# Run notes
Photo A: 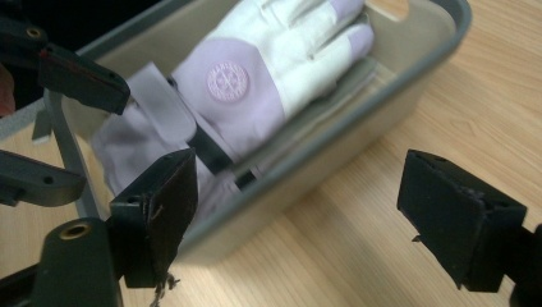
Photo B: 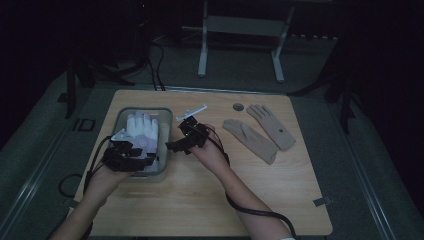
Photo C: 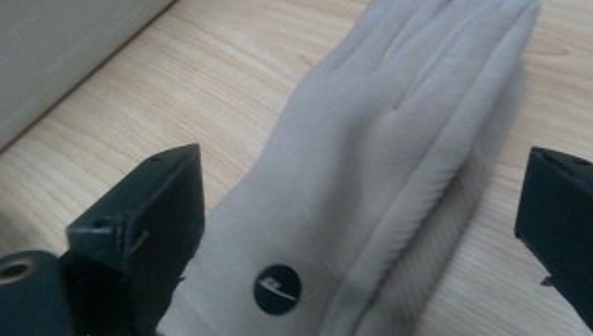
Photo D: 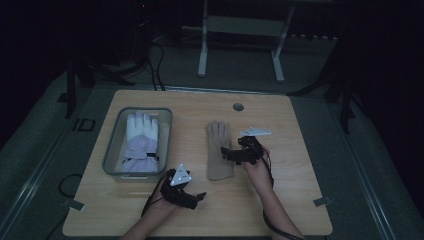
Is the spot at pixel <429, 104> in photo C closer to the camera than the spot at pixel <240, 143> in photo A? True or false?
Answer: True
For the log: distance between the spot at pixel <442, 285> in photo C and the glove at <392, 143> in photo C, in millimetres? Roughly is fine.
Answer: 56
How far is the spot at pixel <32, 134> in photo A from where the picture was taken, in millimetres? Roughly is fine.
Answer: 296
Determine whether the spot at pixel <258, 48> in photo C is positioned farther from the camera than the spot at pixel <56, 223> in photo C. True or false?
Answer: True
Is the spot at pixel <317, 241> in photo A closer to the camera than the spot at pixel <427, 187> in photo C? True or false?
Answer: False
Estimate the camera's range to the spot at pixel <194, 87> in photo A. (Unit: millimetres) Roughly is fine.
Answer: 199
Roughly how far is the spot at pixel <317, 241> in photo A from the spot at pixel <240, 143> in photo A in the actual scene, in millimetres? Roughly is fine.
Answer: 93
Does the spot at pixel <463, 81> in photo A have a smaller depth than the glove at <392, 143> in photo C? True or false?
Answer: False
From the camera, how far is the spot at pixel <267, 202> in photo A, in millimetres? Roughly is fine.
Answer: 174
